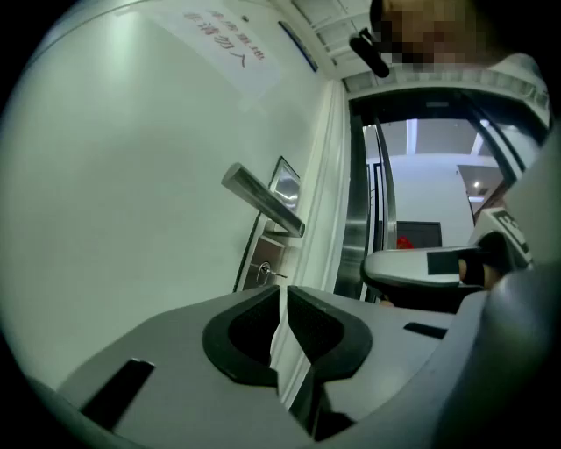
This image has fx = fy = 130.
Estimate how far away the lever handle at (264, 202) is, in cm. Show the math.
Real size ≈ 2.3 cm
Endpoints: (259, 210), (273, 193)
Apparent size = sqrt((273 - 259)^2 + (210 - 193)^2) = 22 px
Depth = focal length * real size / apparent size = 130 * 2.3 / 22 = 13.6 cm
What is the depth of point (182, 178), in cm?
12.1
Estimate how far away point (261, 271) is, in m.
0.20
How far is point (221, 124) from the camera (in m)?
0.14
